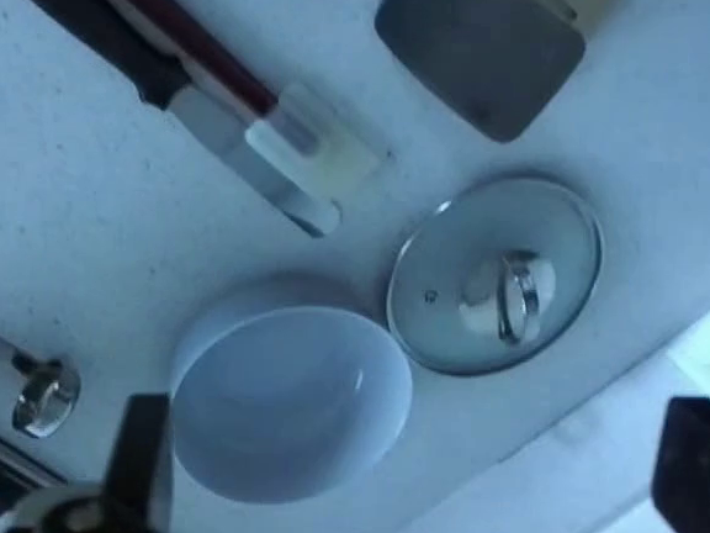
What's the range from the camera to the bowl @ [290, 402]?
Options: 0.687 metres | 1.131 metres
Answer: 0.687 metres
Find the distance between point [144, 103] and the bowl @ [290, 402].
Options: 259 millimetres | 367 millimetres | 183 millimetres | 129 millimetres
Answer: 259 millimetres
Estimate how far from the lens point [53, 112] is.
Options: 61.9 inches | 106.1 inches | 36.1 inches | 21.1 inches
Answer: 21.1 inches
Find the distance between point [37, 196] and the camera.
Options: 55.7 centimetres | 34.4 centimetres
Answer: 55.7 centimetres
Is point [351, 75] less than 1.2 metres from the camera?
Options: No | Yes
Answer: Yes
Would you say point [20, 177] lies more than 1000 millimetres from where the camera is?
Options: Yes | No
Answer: No
